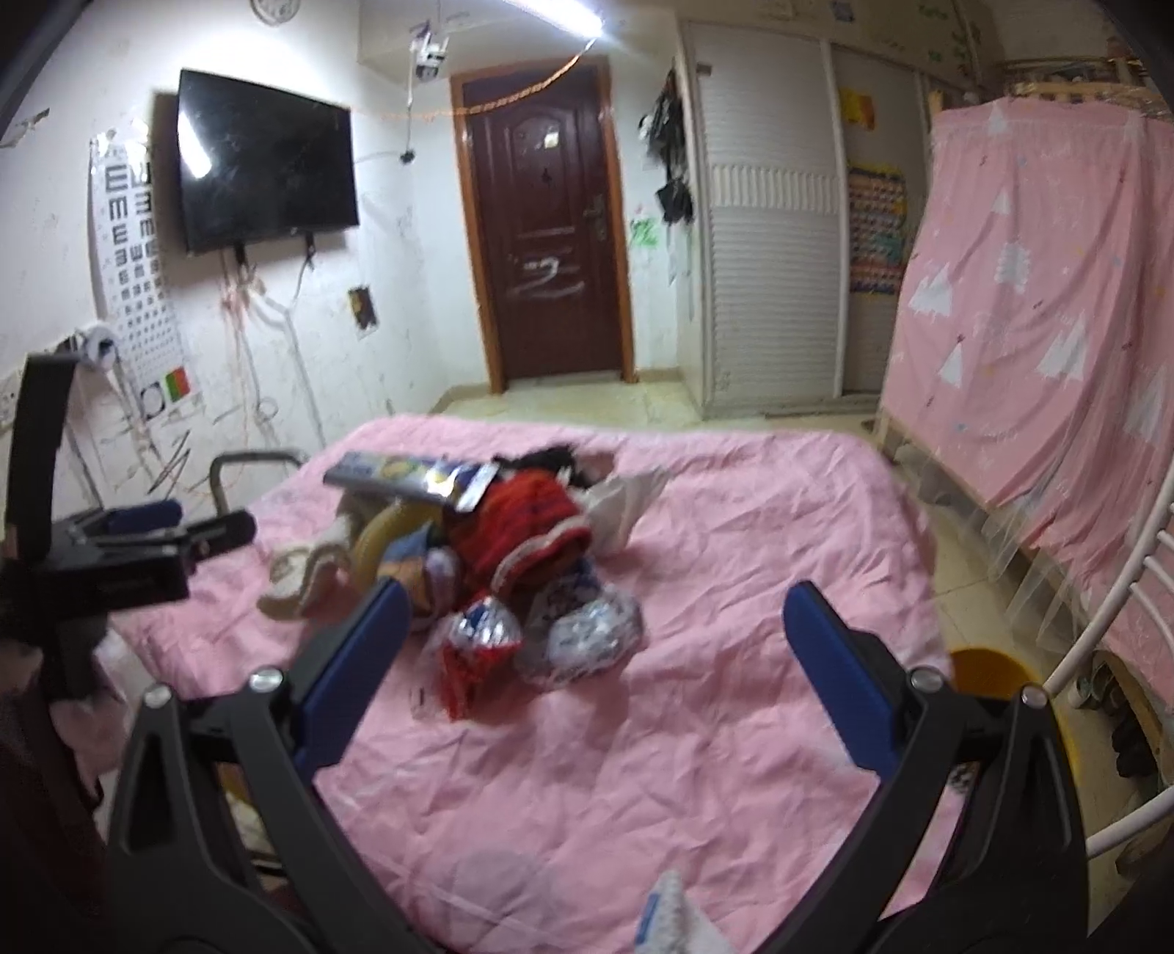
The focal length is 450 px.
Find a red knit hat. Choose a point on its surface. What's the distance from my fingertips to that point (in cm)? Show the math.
Where the fingertips would meet: pixel (598, 587), depth ≈ 12.9 cm
Red knit hat: pixel (527, 531), depth ≈ 23.5 cm
Forward = object depth - fingertip depth = 23.5 - 12.9 = 10.6 cm
Right of the fingertips ≈ -3.6 cm
Down from the fingertips ≈ 0.0 cm
Straight-line distance = √(forward² + right² + down²) = √(10.6² + (-3.6)² + 0.0²) = 11.2 cm
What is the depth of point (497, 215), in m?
2.295
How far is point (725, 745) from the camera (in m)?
0.165
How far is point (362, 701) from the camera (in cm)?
7.4
